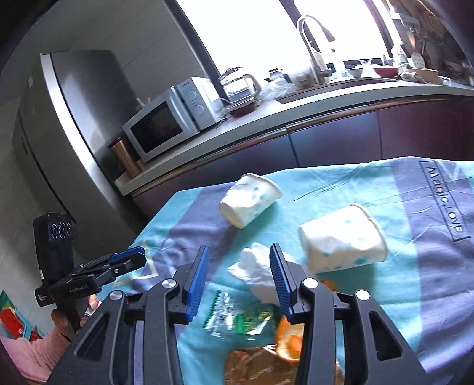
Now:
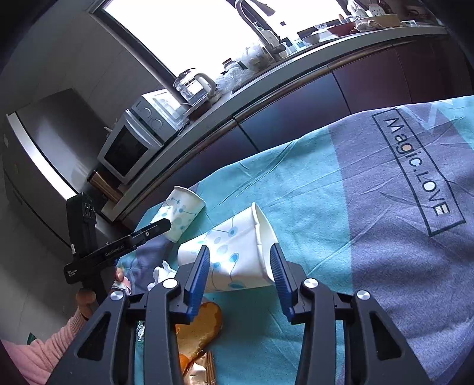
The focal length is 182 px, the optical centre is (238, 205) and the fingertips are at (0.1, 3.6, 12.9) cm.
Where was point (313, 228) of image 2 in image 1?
[388, 229]
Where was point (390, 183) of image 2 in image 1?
[431, 209]
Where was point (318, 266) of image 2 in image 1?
[397, 253]
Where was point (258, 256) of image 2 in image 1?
[382, 239]
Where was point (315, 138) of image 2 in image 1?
[379, 166]
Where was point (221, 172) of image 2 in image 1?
[290, 173]
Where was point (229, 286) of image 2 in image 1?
[353, 263]
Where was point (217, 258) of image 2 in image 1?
[344, 239]
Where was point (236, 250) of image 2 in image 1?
[360, 235]
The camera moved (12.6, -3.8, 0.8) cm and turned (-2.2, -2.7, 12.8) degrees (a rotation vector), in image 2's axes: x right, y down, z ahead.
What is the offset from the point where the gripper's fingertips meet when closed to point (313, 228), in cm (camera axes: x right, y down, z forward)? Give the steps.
Match in image 1: (388, 229)
Lens distortion: too large to triangulate
Estimated depth ≈ 14.5 cm
Right of the camera ≈ 6.4 cm
Down from the camera ≈ 2.0 cm
From the fingertips = (right, down, depth) − fingertips = (6.4, 2.0, 14.5) − (0.1, 3.6, 12.9) = (6.3, -1.6, 1.6) cm
Between the fingers? no
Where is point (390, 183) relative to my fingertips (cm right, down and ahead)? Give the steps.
Match in image 1: (431, 209)
Lens distortion: too large to triangulate
Estimated depth ≈ 11.4 cm
Right of the camera ≈ 12.9 cm
Down from the camera ≈ -1.9 cm
From the fingertips = (right, down, depth) − fingertips = (12.9, -1.9, 11.4) − (0.1, 3.6, 12.9) = (12.8, -5.5, -1.5) cm
Between the fingers? no
